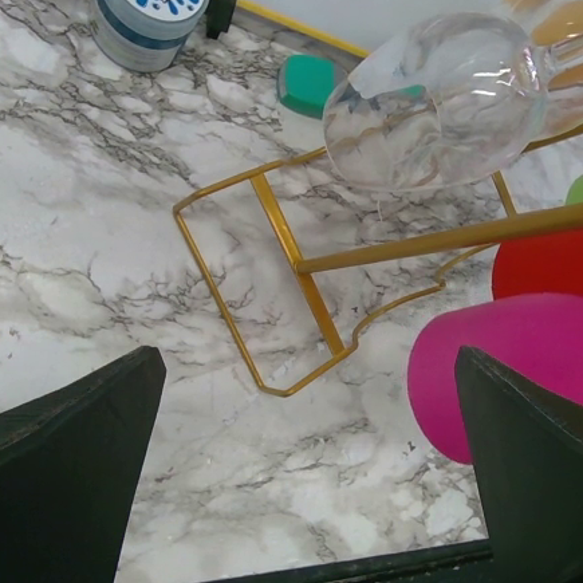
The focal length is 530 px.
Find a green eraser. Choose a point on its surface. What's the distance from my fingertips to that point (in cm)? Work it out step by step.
Where the fingertips would meet: at (308, 358), depth ≈ 14.9 cm
Green eraser: at (308, 78), depth ≈ 42.7 cm
Forward = object depth − fingertip depth = 42.7 − 14.9 = 27.8 cm
Right of the fingertips ≈ -1.3 cm
Down from the fingertips ≈ -19.3 cm
Straight-line distance = √(forward² + right² + down²) = √(27.8² + (-1.3)² + (-19.3)²) = 33.9 cm
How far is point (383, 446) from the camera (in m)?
0.47
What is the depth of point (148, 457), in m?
0.36
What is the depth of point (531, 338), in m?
0.21
